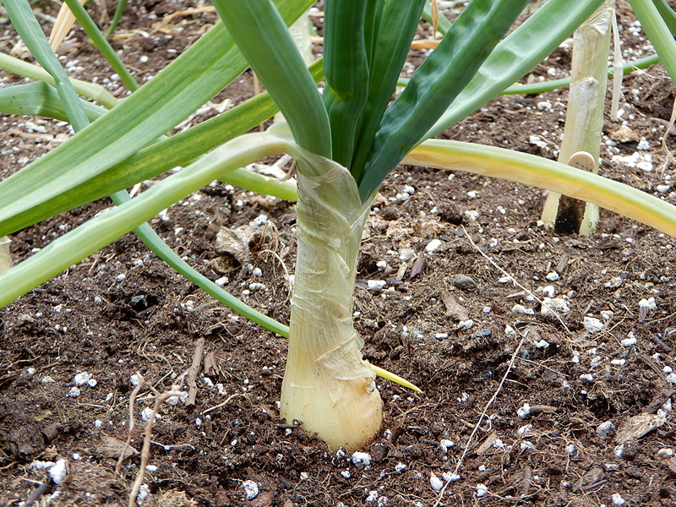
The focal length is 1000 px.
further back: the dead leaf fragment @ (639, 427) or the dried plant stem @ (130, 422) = the dead leaf fragment
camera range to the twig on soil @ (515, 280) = 0.652 m
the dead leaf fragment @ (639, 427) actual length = 0.028 m
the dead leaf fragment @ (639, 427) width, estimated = 0.011 m
